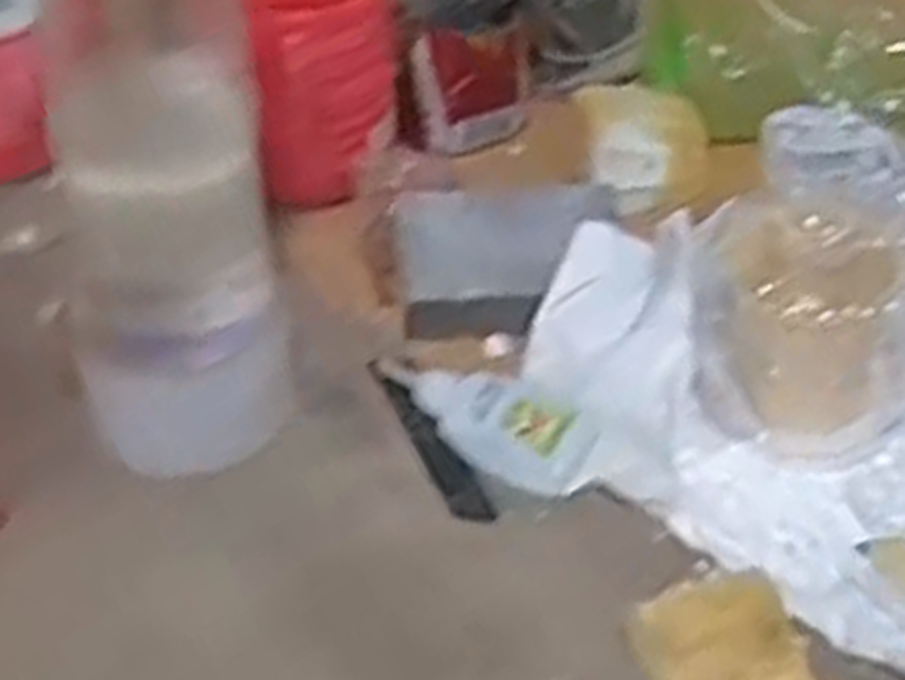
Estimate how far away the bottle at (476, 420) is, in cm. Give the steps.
Opposite edges: (377, 368), (601, 461)
Physical size ≈ 9.5 cm
Size in the image = √((601 − 377)² + (461 − 368)²) = 243 px
Focal length ≈ 1560 px
Distance = focal length × physical size / size in the image = 1560 × 9.5 / 243 = 61.0 cm
